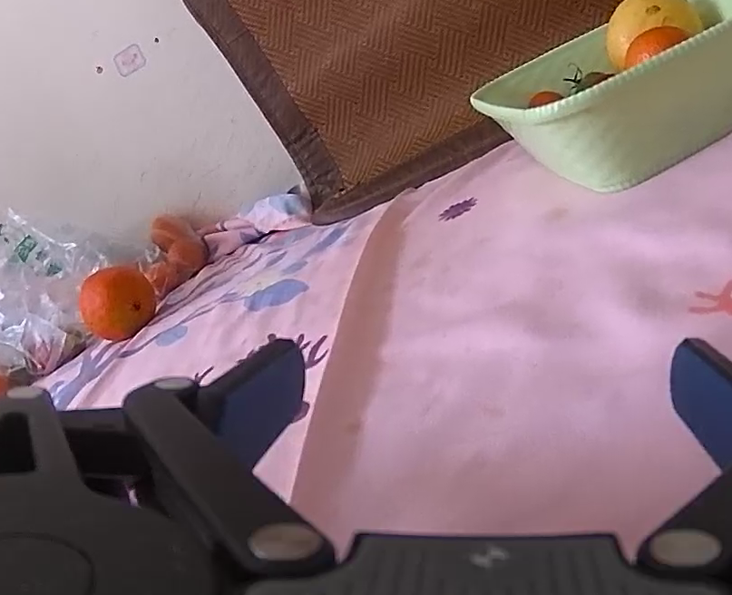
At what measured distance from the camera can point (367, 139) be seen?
0.606 meters

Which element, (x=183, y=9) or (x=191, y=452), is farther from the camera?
(x=183, y=9)

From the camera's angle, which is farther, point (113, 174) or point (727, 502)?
point (113, 174)

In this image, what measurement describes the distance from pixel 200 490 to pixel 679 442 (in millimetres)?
137

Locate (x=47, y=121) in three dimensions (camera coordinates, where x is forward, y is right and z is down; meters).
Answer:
(0.685, -0.365, -0.181)

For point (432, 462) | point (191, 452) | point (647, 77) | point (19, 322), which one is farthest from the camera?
point (19, 322)

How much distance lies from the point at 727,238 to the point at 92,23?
63.5cm

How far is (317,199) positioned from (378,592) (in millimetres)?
595

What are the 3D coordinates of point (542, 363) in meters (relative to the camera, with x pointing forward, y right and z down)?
(0.225, 0.059, 0.023)

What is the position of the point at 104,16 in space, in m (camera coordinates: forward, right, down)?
(0.615, -0.278, -0.271)

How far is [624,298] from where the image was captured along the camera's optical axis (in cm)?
22.7

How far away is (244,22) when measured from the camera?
58.2 centimetres

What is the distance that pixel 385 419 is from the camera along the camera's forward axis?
0.249 metres

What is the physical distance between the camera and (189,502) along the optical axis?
71 millimetres

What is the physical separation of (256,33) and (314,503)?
1.577 feet

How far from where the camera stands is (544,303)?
25.6 cm

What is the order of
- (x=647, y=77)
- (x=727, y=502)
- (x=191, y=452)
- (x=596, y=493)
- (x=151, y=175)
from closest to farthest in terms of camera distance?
(x=727, y=502) < (x=191, y=452) < (x=596, y=493) < (x=647, y=77) < (x=151, y=175)

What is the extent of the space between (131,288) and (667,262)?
0.445 meters

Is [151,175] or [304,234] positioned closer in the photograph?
[304,234]

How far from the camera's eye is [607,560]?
0.054 meters

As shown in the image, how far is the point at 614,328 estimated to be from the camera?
217 millimetres

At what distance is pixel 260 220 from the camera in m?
0.646

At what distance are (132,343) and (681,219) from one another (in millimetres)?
429
